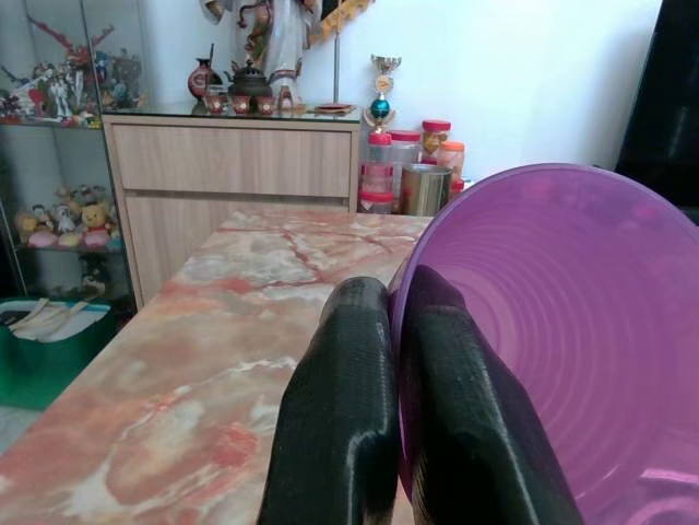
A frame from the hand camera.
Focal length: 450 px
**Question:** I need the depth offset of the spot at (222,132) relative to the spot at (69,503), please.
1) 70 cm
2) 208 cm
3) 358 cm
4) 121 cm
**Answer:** 1) 70 cm

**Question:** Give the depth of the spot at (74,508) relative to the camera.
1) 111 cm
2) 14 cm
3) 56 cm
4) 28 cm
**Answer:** 4) 28 cm

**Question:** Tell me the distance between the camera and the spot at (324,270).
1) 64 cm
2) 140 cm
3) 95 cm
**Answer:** 1) 64 cm

